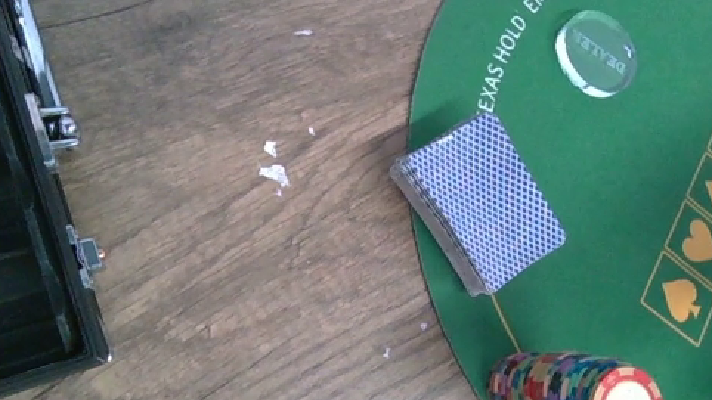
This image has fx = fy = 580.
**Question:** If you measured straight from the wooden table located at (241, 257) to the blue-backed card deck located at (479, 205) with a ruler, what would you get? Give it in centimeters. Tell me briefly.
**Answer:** Straight line: 12.9 centimetres.

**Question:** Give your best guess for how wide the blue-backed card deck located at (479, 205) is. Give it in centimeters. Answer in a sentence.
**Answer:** I'd say 6.6 centimetres.

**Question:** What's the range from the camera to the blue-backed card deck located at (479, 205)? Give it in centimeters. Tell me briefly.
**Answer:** 31.8 centimetres.

